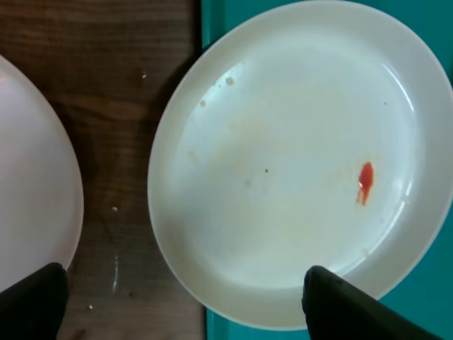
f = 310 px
<question>how much the gripper must go left-right, up-down and front-back for touching the tray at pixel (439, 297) in centimeters?</question>
<answer>right by 19.2 cm, then down by 11.3 cm, then forward by 9.3 cm</answer>
<question>Is the white plate at pixel (314, 98) inside 30 cm of the manipulator's finger tips? Answer yes or no.</question>
<answer>yes</answer>
